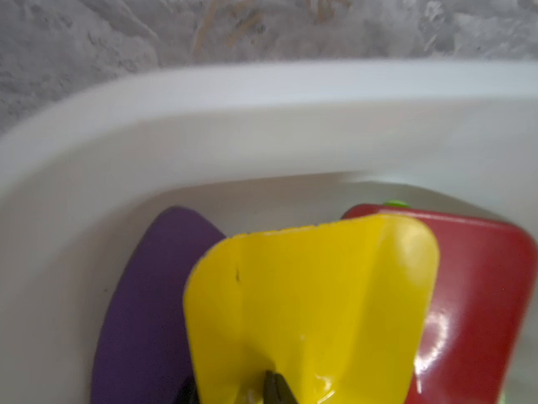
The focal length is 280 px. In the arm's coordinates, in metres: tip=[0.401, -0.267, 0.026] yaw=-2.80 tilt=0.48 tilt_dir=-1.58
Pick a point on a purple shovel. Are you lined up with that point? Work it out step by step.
Purple shovel: at (145, 391)
Going straight down, the gripper lands at: (233, 385)
Error right in the image ≈ -0.028 m
Error up in the image ≈ 0.004 m
Image right, in the arm's axes = (cos(yaw), sin(yaw)) = (cos(-2.80), sin(-2.80)) = (-0.942, -0.335)
Image up, in the arm's axes = (-sin(yaw), cos(yaw)) = (0.335, -0.942)
Move = error right × image right + error up × image up = -0.028 × (-0.942, -0.335) + 0.004 × (0.335, -0.942) = (0.028, 0.006) m
Goal = tip + move = (0.401, -0.267) + (0.028, 0.006) = (0.429, -0.261) m
Length of the move = √(0.028² + 0.006²) = 0.029 m
Lined up (within 0.02 m)? 0.029 ≥ 0.02, so no
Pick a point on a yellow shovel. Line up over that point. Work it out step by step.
Yellow shovel: at (305, 303)
Going straight down, the gripper lands at: (233, 385)
Error right in the image ≈ 0.019 m
Error up in the image ≈ 0.029 m
Image right, in the arm's axes = (cos(yaw), sin(yaw)) = (cos(-2.80), sin(-2.80)) = (-0.942, -0.335)
Image up, in the arm's axes = (-sin(yaw), cos(yaw)) = (0.335, -0.942)
Move = error right × image right + error up × image up = 0.019 × (-0.942, -0.335) + 0.029 × (0.335, -0.942) = (-0.008, -0.034) m
Goal = tip + move = (0.401, -0.267) + (-0.008, -0.034) = (0.393, -0.301) m
Length of the move = √((-0.008)² + (-0.034)²) = 0.035 m
Lined up to begin with (within 0.02 m)? 0.035 ≥ 0.02, so no
